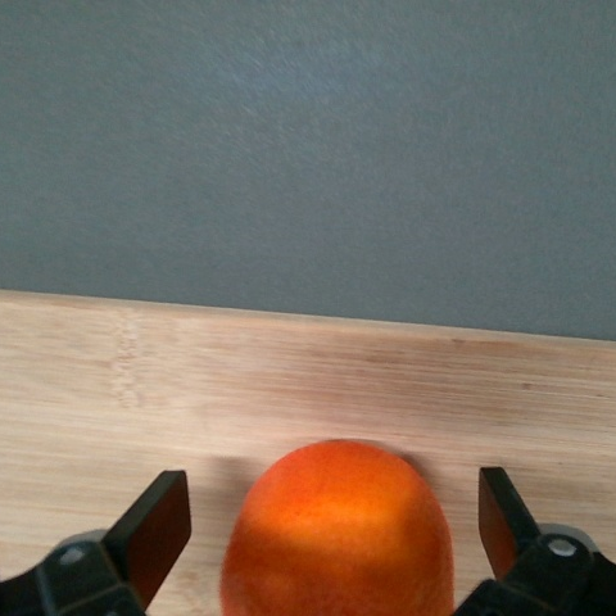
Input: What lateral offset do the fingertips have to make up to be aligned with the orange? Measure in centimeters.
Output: Right: 0.4 cm.
